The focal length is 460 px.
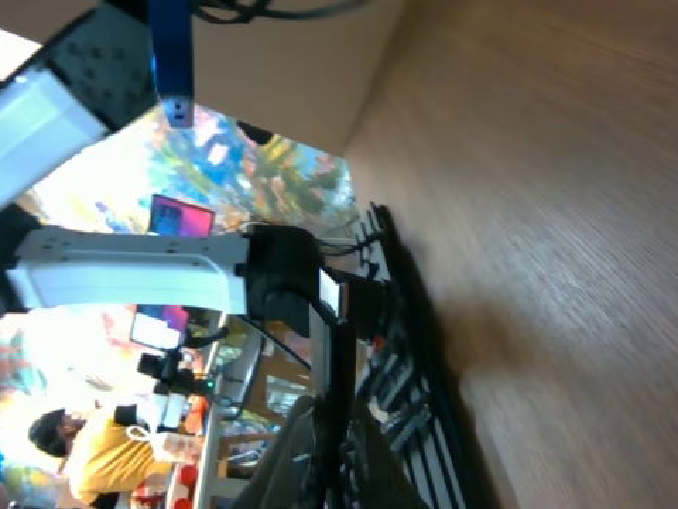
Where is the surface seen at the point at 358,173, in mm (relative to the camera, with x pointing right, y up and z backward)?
(33, 139, -788)

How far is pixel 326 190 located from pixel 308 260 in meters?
2.206

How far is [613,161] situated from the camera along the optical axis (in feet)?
0.901

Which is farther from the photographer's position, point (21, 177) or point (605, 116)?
point (21, 177)

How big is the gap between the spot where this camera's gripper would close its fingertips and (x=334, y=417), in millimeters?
11

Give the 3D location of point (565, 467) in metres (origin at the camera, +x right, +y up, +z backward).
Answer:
(0.123, -0.116, -0.247)

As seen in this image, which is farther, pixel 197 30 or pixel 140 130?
pixel 140 130

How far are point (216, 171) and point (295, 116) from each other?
68.79 inches

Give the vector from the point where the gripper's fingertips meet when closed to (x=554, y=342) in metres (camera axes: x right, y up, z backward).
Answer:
(0.132, -0.019, -0.185)

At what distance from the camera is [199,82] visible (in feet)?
2.746

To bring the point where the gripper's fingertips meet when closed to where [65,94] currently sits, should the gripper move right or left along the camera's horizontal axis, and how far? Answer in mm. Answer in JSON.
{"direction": "left", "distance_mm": 172}

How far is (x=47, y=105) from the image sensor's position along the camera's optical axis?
0.291 meters

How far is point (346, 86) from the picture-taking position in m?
0.866

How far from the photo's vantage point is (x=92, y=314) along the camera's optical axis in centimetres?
302.2

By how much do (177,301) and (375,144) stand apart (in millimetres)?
443

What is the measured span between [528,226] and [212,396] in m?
1.494

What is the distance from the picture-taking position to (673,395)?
20.6cm

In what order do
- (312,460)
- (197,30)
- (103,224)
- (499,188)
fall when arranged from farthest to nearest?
(103,224) → (197,30) → (499,188) → (312,460)

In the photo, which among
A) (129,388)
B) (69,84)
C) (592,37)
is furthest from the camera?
(129,388)

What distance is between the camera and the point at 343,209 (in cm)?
264.0

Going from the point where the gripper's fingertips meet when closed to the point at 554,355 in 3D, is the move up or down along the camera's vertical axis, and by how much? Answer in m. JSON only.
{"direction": "down", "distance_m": 0.027}

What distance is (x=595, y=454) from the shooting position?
0.765ft

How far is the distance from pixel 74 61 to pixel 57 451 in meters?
2.516

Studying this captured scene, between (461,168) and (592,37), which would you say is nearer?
(592,37)

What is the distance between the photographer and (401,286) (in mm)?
482

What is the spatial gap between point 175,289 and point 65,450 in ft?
7.646

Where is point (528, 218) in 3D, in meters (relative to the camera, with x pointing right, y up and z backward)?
(0.139, 0.026, -0.335)
